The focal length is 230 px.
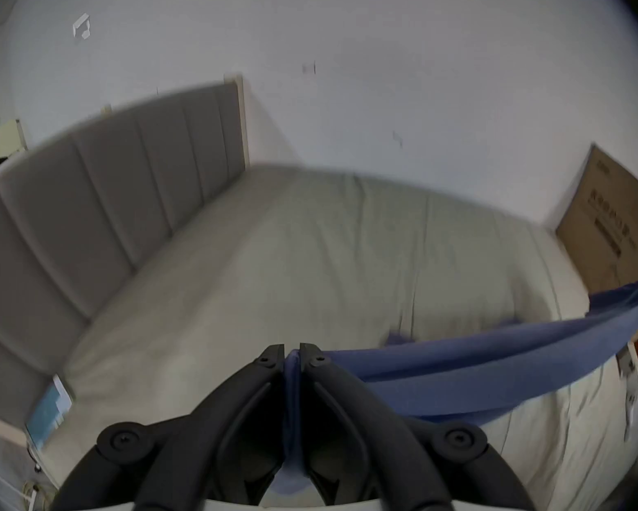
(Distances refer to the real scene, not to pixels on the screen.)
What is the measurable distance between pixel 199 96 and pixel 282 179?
15.57 inches

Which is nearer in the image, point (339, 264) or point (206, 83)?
point (339, 264)

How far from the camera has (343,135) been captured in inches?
30.56

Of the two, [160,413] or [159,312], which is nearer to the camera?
[160,413]

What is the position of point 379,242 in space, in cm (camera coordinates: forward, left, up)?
(55.7, -14.8, 3.0)

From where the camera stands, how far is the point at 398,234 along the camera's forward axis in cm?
58.8

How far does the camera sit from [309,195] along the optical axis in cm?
70.5

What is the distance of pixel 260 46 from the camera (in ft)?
1.913

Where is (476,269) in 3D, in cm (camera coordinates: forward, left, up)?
(51.4, -40.5, -3.6)

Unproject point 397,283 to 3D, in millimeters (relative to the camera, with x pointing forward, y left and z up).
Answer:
(464, -162, -57)

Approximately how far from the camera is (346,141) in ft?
2.597

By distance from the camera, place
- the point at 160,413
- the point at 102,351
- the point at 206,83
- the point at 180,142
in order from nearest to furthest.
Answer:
the point at 160,413 → the point at 102,351 → the point at 180,142 → the point at 206,83

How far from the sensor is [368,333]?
1.234ft

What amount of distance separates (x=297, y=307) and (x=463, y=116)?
2.688 ft

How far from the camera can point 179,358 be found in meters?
0.305

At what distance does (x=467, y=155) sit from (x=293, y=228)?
0.703 meters

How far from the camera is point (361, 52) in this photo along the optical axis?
1.845 feet

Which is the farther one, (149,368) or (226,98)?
(226,98)

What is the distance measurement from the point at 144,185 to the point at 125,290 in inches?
9.42

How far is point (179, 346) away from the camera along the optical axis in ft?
1.047

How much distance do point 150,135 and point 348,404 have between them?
58.1cm

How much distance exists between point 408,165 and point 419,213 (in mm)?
238

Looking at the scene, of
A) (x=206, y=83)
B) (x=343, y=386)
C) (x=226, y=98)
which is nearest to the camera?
(x=343, y=386)
